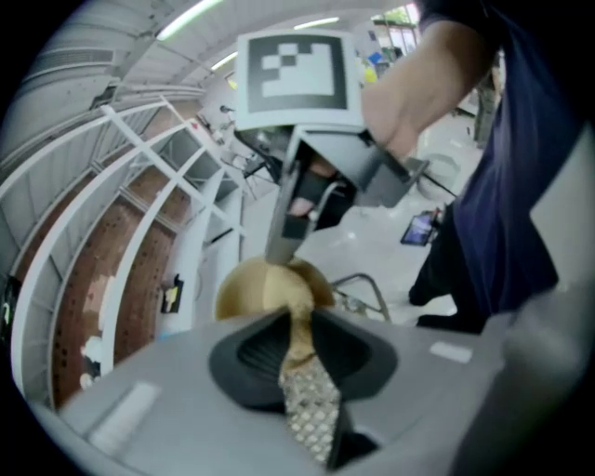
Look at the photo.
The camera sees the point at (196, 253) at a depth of 0.86 meters.
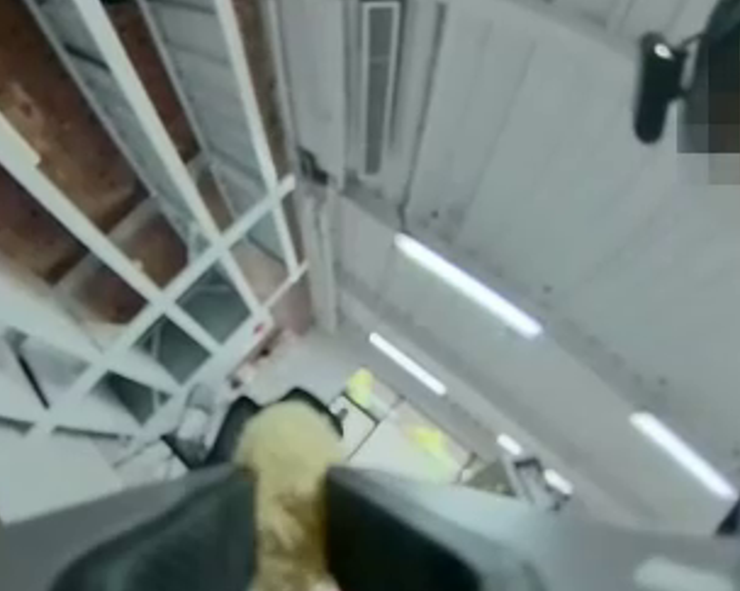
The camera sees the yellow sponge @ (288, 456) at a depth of 0.11 meters.
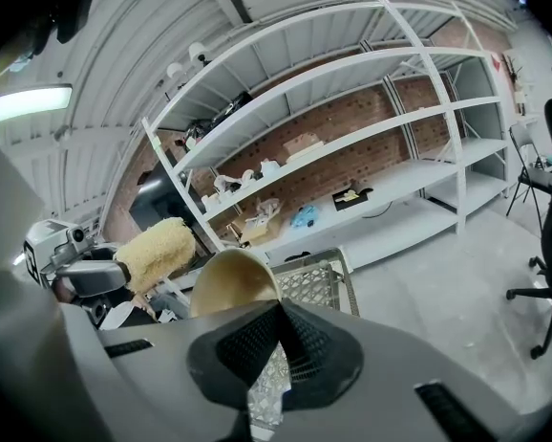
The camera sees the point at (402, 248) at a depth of 0.82 meters.
